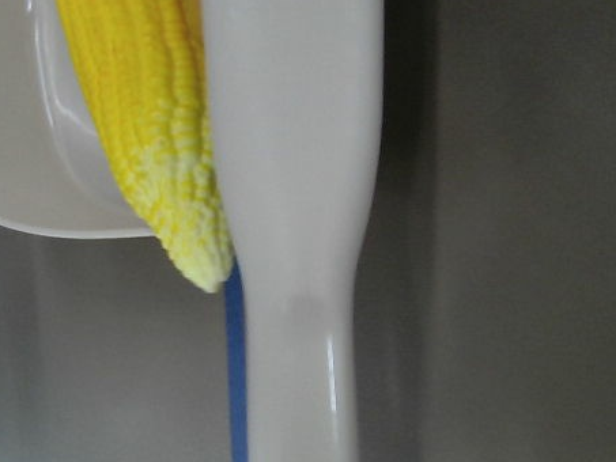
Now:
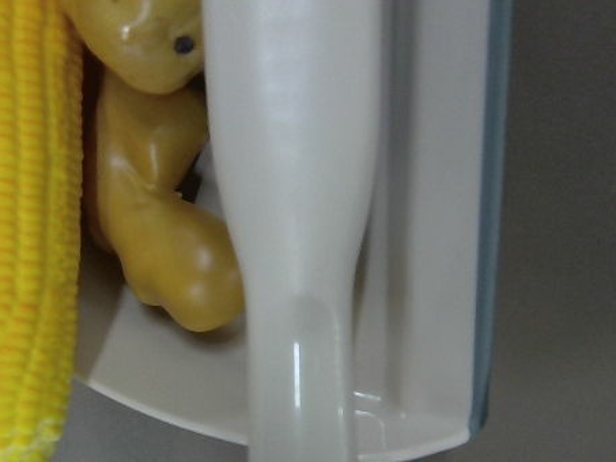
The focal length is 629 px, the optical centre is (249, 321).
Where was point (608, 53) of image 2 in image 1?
out of view
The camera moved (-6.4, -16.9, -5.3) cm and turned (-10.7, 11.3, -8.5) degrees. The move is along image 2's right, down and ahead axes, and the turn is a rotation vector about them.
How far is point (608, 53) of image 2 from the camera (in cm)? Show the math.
Match in image 1: out of view, so can't triangulate
Depth by eye ≈ 19.2 cm
